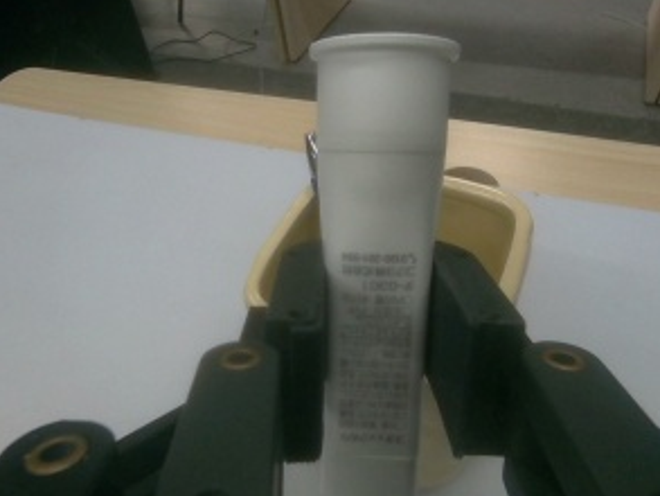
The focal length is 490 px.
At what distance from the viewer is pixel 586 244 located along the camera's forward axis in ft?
0.97

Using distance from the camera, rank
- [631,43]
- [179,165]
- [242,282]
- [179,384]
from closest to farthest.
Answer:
1. [179,384]
2. [242,282]
3. [179,165]
4. [631,43]

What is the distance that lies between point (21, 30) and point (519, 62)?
146.3cm

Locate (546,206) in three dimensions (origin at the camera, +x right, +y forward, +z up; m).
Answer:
(0.142, 0.321, 0.027)

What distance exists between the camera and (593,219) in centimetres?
31.0

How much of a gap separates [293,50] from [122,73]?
59.5cm

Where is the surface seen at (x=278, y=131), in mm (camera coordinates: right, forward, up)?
(-46, 436, 103)

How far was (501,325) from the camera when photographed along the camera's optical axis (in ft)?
0.23

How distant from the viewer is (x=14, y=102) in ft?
1.69

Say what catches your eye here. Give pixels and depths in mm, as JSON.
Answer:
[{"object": "white tube", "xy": [377, 255], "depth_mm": 84}, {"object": "yellow-beige holder cup", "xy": [498, 231], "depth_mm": 183}]

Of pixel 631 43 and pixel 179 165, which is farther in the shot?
pixel 631 43

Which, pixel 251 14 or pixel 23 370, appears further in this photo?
pixel 251 14

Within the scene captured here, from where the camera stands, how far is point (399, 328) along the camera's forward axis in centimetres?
8.6

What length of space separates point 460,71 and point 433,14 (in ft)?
1.37

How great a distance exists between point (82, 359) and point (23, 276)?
9.1 cm

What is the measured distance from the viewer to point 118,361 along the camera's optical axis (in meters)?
0.28

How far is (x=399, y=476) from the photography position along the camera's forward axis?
0.296 feet

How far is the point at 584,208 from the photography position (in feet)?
1.04
